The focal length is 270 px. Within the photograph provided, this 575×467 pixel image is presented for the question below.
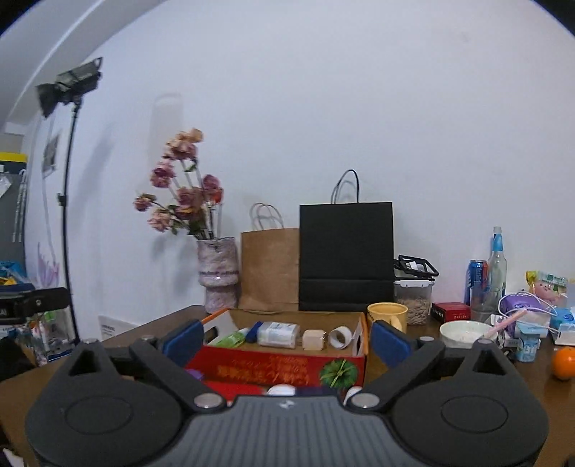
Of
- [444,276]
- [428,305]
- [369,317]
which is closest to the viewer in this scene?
[369,317]

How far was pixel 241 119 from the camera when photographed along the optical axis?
2.813ft

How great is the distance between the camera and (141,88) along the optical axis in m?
1.010

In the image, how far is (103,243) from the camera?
1.155 metres

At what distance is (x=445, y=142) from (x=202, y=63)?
3.336 feet

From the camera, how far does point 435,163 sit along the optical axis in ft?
2.231

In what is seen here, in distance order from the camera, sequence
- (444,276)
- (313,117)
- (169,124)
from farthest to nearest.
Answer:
1. (169,124)
2. (313,117)
3. (444,276)

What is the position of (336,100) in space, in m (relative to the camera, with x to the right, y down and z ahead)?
(0.156, -0.518, 0.751)

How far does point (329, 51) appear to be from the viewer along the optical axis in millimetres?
734

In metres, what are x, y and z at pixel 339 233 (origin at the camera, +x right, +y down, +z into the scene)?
(0.133, -0.066, 0.687)

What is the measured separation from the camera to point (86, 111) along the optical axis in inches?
46.53

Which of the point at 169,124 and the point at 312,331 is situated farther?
the point at 169,124

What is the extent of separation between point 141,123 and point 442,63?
129.8cm

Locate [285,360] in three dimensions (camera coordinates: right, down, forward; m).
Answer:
(-0.005, 0.153, 0.384)

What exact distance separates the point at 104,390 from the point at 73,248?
178.8 cm

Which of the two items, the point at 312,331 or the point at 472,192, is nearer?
the point at 312,331

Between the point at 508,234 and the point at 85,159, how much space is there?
2.057m

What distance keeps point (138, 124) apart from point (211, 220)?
2.519 feet

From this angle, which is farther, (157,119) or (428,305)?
(157,119)

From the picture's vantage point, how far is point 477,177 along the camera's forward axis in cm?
64.0

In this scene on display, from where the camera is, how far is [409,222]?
72.7cm

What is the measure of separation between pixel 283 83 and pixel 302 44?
0.196 meters

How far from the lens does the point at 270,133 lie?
2.724ft
